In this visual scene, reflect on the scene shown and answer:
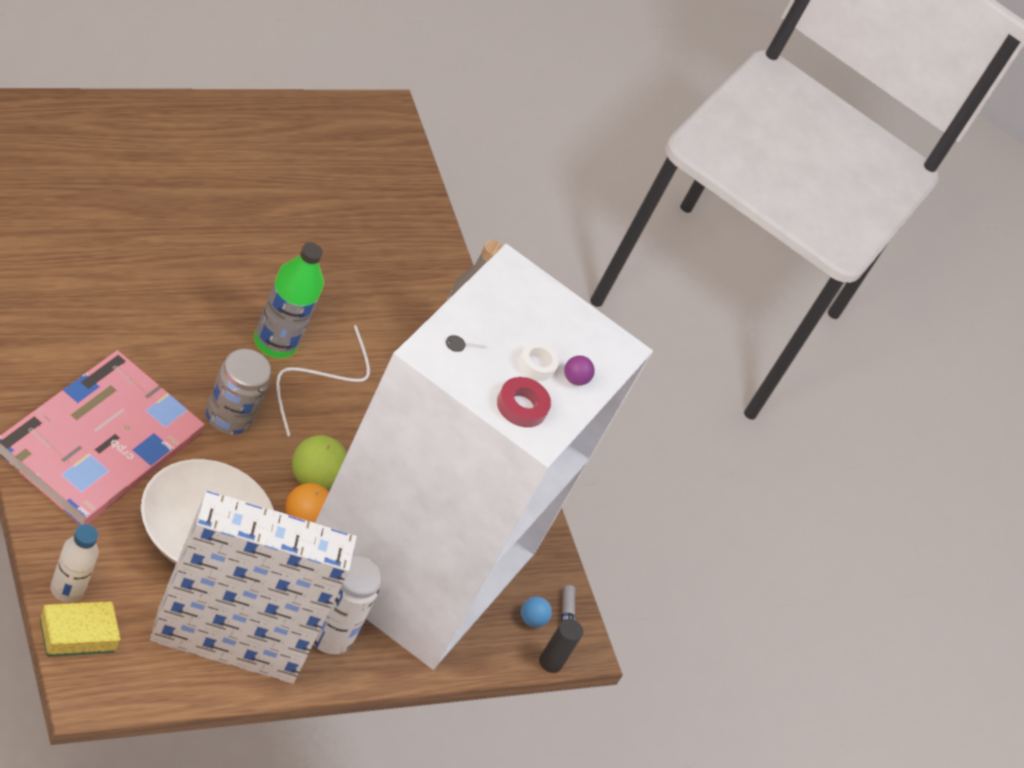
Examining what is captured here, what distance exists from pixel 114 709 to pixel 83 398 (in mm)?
485

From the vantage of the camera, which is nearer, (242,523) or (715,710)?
(242,523)

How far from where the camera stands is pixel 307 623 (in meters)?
3.328

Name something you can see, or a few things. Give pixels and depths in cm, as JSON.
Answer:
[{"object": "jar", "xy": [238, 391], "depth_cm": 358.0}]

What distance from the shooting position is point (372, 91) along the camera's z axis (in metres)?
4.183

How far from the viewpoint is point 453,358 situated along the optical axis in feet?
10.599

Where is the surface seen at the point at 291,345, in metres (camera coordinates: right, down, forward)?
(-0.323, -0.056, 3.758)

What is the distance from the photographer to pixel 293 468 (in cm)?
361.5

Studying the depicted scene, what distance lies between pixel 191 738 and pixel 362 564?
94.9cm

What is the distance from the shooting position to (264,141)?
4.035 m

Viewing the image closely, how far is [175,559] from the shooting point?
3.429 metres

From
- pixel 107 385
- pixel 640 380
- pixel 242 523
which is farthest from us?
pixel 640 380

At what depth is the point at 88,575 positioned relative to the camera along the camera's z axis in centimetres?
336.5

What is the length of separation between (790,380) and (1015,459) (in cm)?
49.9

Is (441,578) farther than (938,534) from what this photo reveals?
No

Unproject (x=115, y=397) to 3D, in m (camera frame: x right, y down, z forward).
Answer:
(-0.556, 0.019, 3.603)

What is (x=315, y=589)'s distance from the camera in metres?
3.271

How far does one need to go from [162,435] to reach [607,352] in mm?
677
